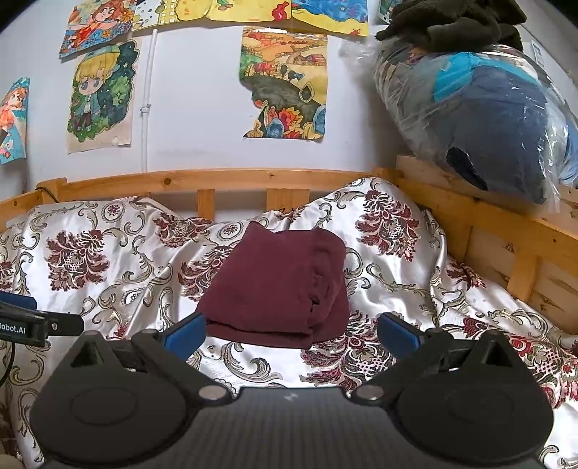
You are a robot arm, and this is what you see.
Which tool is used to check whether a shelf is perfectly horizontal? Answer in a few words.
A spirit level
depth from camera for pixel (134, 197)
Report lengths in meters.
~0.630m.
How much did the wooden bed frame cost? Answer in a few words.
Can't tell from the photo
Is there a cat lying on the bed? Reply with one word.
No
What depth does the camera see pixel (420, 319) at? Report lengths in meters.
~0.334m.
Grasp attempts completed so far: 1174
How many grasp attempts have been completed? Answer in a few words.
1174 grasp attempts
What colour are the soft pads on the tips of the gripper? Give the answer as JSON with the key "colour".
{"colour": "blue"}
Is the bedspread near (393, 299) further away from the camera than pixel (258, 368)? Write 1 for yes and 0 for no.
1
